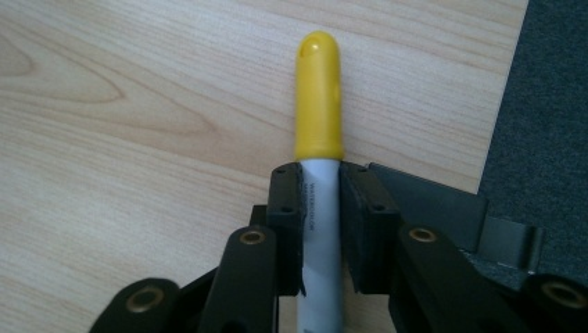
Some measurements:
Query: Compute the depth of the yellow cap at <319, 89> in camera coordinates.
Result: From the lens, the yellow cap at <319, 89> is about 8.9 cm away.
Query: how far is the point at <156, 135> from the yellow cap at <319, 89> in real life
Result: The point at <156, 135> lies at a distance from the yellow cap at <319, 89> of about 6.8 cm.
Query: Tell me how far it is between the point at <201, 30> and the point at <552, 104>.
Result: The real-world distance between the point at <201, 30> and the point at <552, 104> is approximately 88.3 cm.
